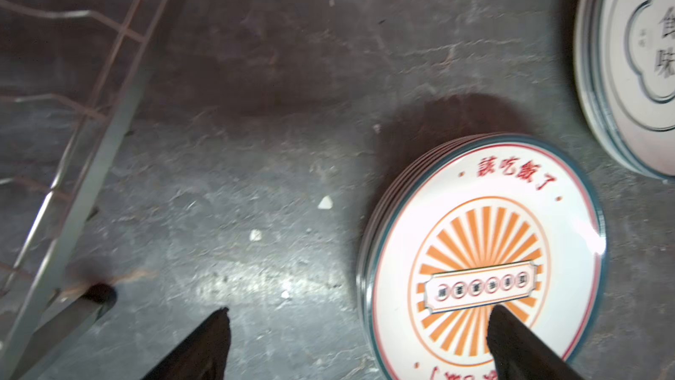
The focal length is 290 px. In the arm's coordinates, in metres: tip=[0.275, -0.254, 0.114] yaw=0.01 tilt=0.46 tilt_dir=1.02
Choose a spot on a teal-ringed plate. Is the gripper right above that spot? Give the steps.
Teal-ringed plate: at (668, 40)
Going straight down, the gripper lands at: (317, 228)
Gap right in the picture ≈ 0.281 m
Gap up in the picture ≈ 0.129 m
Picture right, in the arm's axes = (cos(yaw), sin(yaw)) = (cos(0.01), sin(0.01)) = (1.000, 0.010)
Picture up, in the arm's axes = (-sin(yaw), cos(yaw)) = (-0.010, 1.000)
Move = gap right · picture right + gap up · picture up = 0.281 · (1.000, 0.010) + 0.129 · (-0.010, 1.000) = (0.280, 0.132) m
Target = tip + move = (0.275, -0.254) + (0.280, 0.132) = (0.555, -0.122) m
Distance to move = √(0.280² + 0.132²) = 0.310 m
Lined up (within 0.02 m)? 0.310 ≥ 0.02, so no
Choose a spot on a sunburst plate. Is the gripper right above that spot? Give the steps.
Sunburst plate: at (483, 273)
Going straight down, the gripper lands at: (317, 228)
Gap right in the picture ≈ 0.109 m
Gap up in the picture ≈ -0.030 m
Picture right, in the arm's axes = (cos(yaw), sin(yaw)) = (cos(0.01), sin(0.01)) = (1.000, 0.010)
Picture up, in the arm's axes = (-sin(yaw), cos(yaw)) = (-0.010, 1.000)
Move = gap right · picture right + gap up · picture up = 0.109 · (1.000, 0.010) + (-0.030) · (-0.010, 1.000) = (0.109, -0.029) m
Target = tip + move = (0.275, -0.254) + (0.109, -0.029) = (0.384, -0.283) m
Distance to move = √(0.109² + (-0.029)²) = 0.113 m
Lined up (within 0.02 m)? 0.113 ≥ 0.02, so no
